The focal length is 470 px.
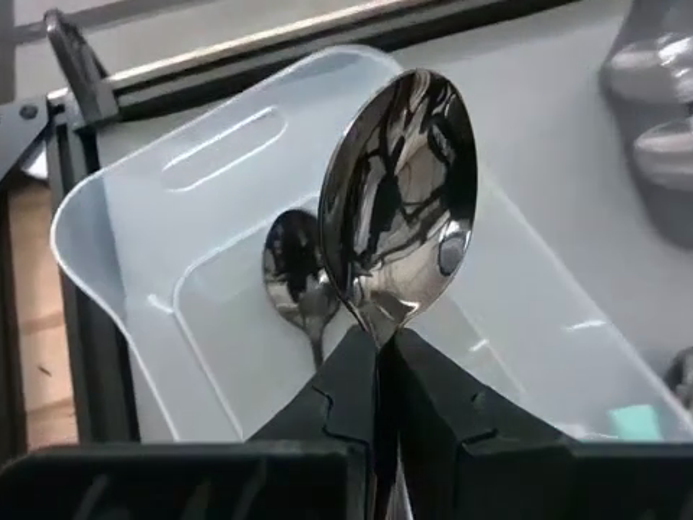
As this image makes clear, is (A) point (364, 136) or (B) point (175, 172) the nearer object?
(A) point (364, 136)

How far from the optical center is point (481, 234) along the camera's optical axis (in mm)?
235

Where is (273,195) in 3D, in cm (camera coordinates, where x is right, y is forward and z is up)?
(-3.8, 24.2, 3.3)

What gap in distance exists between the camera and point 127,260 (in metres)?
0.227

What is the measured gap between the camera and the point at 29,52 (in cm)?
138.4

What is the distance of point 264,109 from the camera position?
259mm

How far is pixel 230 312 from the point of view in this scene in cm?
22.1

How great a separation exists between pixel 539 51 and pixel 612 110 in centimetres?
5.3

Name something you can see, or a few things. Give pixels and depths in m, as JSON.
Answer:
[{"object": "glossy black spoon", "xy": [396, 181], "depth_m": 0.097}]

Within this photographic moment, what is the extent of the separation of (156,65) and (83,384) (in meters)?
0.174

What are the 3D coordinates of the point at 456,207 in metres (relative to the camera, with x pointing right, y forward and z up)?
(0.024, 0.102, 0.011)

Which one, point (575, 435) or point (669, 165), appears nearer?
point (575, 435)

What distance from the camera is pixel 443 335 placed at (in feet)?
0.716

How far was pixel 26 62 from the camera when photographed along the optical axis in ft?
4.508

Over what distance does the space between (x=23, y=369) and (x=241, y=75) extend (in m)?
0.188

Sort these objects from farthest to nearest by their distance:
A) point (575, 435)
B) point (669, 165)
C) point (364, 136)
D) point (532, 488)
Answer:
point (669, 165), point (575, 435), point (364, 136), point (532, 488)

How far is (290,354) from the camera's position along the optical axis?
0.215 m
